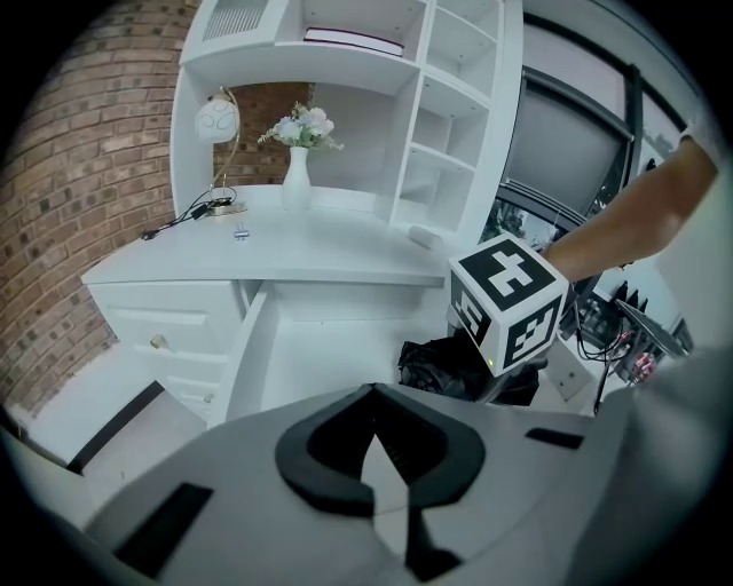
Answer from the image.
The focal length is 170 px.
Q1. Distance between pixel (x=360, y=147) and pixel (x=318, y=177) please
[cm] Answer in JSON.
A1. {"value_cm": 21.2}

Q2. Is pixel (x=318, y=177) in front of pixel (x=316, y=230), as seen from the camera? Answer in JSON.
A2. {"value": false}

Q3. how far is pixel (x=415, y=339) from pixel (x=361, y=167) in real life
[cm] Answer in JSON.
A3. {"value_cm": 69.7}

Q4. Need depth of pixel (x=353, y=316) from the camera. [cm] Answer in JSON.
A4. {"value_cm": 31.7}

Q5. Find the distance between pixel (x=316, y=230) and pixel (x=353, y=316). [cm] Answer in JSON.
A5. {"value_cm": 18.8}

